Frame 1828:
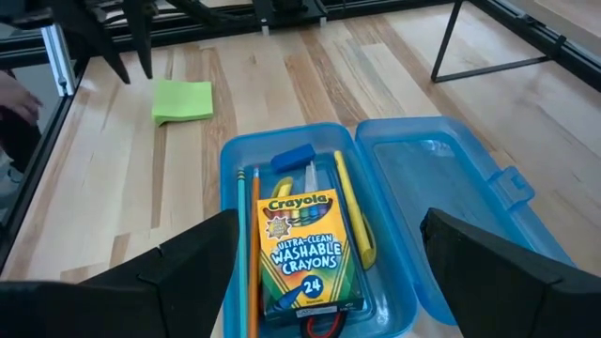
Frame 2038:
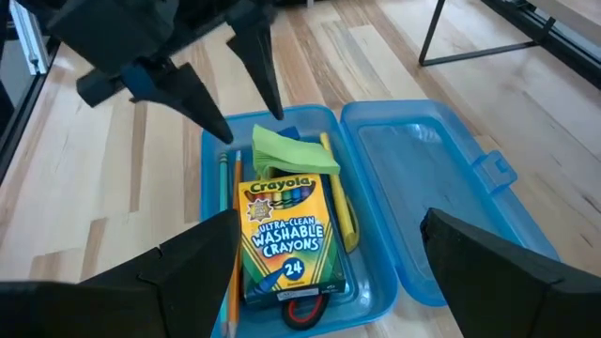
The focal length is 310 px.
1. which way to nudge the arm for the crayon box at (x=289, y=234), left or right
left
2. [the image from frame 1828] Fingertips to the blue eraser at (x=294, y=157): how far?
about 0.238 m
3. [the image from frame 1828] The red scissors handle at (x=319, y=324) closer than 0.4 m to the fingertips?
yep
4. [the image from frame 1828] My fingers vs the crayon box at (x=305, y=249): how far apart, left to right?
left: 0.010 m
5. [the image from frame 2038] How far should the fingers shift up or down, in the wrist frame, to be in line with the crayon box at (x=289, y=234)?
down: 0.074 m
